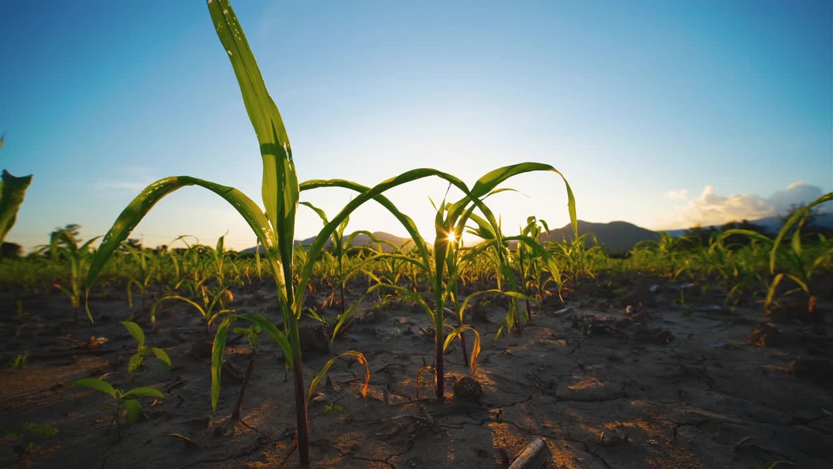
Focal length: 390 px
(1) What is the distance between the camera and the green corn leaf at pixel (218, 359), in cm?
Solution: Estimated at 31.8 cm.
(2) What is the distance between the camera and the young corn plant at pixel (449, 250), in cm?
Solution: Estimated at 46.2 cm.
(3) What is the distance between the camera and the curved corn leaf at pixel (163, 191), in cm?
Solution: Estimated at 30.3 cm.
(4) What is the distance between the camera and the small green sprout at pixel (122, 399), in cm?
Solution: Estimated at 36.8 cm.
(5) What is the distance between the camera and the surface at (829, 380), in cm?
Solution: Estimated at 50.3 cm.
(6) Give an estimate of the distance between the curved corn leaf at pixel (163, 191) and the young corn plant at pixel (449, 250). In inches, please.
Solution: Looks like 11.3 in.
